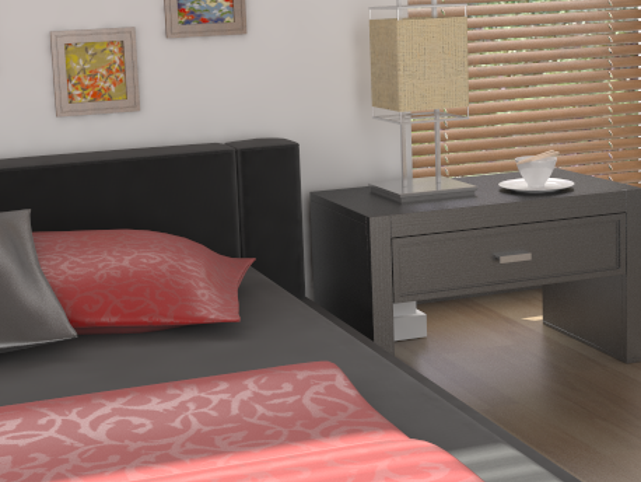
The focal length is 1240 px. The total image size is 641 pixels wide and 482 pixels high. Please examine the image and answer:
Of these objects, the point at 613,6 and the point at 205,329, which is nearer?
the point at 205,329

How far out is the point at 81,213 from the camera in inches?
109

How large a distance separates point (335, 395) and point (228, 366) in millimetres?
319

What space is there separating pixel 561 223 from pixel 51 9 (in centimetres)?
129

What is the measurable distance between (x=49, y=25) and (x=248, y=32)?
1.59ft

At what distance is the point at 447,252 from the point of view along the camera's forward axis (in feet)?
9.25

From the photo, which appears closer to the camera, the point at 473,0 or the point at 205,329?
the point at 205,329

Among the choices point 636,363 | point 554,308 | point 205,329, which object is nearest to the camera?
point 205,329

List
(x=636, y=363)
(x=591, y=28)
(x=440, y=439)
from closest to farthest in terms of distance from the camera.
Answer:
(x=440, y=439) → (x=636, y=363) → (x=591, y=28)

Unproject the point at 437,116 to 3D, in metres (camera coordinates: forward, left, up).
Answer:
(3.00, -0.28, 0.30)

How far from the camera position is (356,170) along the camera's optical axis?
10.4 feet

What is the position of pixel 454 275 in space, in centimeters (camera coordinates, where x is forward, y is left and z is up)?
(284, -30, -8)

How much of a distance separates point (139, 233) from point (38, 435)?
0.83 metres

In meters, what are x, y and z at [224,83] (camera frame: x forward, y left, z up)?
(3.03, 0.24, 0.39)

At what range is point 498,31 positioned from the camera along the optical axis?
3565 millimetres

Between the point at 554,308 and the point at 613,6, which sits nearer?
the point at 554,308

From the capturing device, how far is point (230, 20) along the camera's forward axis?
9.84ft

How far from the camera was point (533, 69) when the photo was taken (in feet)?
11.9

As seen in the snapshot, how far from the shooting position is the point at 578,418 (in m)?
2.67

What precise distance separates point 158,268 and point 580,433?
0.94 m

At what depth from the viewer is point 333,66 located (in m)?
3.11

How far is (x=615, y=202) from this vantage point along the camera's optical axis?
2.94m

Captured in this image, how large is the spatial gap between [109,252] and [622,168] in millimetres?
1936
